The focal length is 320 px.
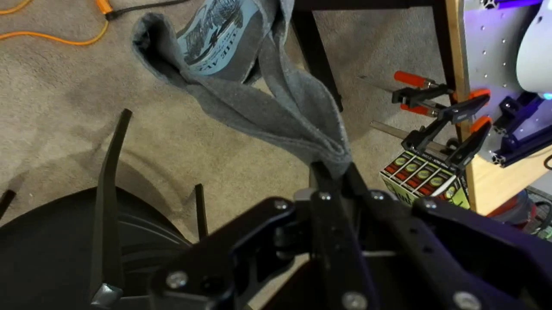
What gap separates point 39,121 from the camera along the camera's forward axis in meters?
0.998

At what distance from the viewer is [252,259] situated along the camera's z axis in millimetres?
105

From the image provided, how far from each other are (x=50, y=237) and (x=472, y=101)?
86.6 centimetres

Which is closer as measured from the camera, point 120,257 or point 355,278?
point 355,278

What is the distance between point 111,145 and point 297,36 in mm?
725

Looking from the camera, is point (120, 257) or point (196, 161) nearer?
point (120, 257)

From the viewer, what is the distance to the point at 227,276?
0.087 m

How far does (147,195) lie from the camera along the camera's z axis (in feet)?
4.044

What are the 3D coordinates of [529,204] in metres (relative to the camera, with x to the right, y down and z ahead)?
(1.187, 0.230, 1.493)

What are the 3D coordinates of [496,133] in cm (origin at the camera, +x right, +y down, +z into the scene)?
(40.1, -4.1, 58.0)

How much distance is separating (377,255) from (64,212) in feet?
2.571

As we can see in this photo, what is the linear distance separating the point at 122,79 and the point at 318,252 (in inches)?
44.13

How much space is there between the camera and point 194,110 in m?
1.170

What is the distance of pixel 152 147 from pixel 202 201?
268 millimetres

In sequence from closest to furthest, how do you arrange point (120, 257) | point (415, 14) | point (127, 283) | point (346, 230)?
point (346, 230) < point (127, 283) < point (120, 257) < point (415, 14)

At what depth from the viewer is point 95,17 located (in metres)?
0.946

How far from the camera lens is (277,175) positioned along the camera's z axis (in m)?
1.426

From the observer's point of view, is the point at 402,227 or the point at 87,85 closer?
the point at 402,227

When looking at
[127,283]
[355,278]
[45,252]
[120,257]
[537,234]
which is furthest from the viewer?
[537,234]

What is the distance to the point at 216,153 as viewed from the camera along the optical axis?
1272 mm

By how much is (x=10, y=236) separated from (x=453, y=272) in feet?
2.836

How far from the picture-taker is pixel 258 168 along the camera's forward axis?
1373mm

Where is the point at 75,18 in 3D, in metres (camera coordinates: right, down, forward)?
(-0.595, -0.405, 0.930)
